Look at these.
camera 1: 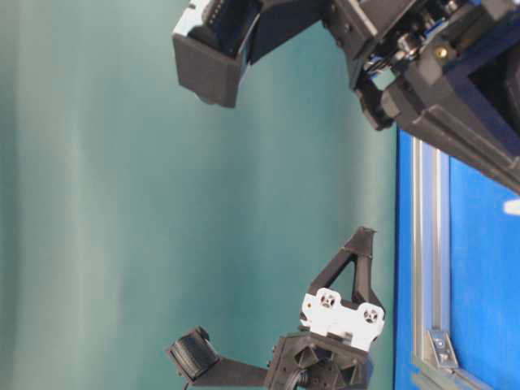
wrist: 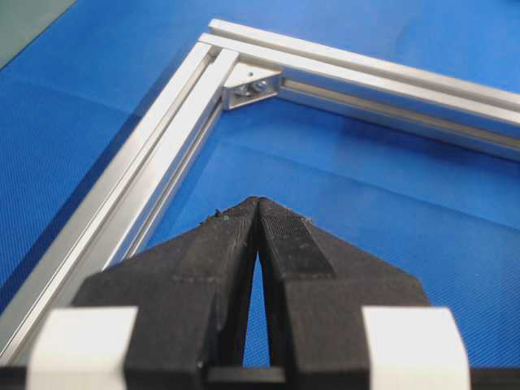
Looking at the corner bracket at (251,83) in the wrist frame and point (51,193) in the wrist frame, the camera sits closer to point (51,193) in the wrist frame.
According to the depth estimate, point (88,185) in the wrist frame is 29 cm from the camera.
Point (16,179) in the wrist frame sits 29 cm from the camera.
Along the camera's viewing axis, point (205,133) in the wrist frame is 31 cm out.
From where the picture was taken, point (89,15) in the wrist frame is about 40 cm away.
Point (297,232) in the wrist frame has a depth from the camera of 11 cm.
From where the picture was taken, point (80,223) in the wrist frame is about 24 cm away.
